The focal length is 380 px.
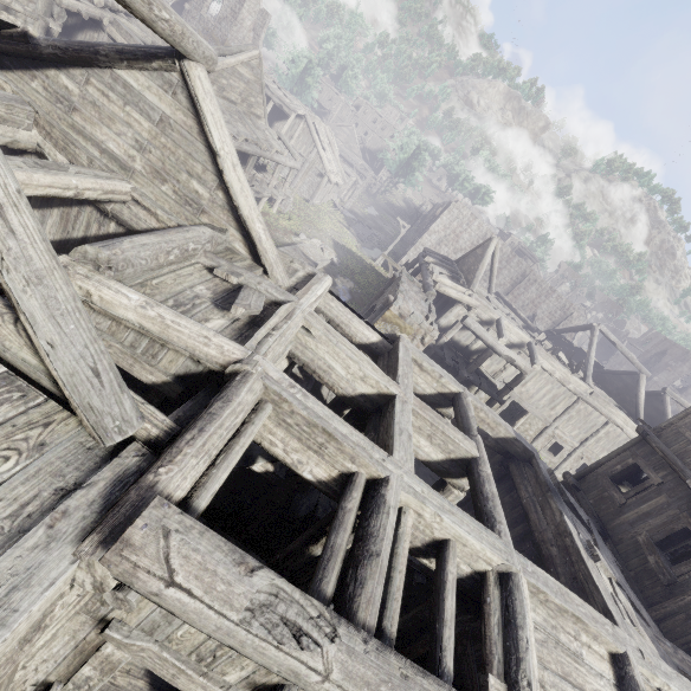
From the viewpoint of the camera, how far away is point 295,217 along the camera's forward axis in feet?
100

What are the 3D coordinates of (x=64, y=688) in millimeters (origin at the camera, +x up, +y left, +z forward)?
(-2906, 2383, 3293)

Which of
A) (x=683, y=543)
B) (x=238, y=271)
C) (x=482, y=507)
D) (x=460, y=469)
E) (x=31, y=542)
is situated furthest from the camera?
(x=683, y=543)

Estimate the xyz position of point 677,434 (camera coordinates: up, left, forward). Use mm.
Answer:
(-2680, -10021, 11177)

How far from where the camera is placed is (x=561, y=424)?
22.9m

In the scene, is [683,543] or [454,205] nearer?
[683,543]

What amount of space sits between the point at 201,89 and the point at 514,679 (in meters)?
9.67

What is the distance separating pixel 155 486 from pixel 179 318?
6.86 feet

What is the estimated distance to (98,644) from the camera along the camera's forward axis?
123 inches

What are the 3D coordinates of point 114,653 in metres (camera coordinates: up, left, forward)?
(-2.44, 1.83, 3.07)

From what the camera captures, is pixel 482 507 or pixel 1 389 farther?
pixel 482 507

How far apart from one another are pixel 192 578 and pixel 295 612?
863mm

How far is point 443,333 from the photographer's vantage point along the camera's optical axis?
19791mm

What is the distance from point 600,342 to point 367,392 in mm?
56288

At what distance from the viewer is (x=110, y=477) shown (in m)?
3.17

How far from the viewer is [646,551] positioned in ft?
31.7

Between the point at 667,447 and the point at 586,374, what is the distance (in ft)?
41.7

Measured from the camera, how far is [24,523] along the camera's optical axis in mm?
2695

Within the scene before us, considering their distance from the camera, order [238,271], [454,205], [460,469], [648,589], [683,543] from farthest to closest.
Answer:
1. [454,205]
2. [683,543]
3. [648,589]
4. [460,469]
5. [238,271]

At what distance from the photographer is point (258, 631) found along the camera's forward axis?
9.08ft

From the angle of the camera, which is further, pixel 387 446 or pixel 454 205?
pixel 454 205

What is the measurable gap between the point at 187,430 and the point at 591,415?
25.2 meters

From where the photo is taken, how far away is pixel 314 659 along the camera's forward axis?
9.27 ft
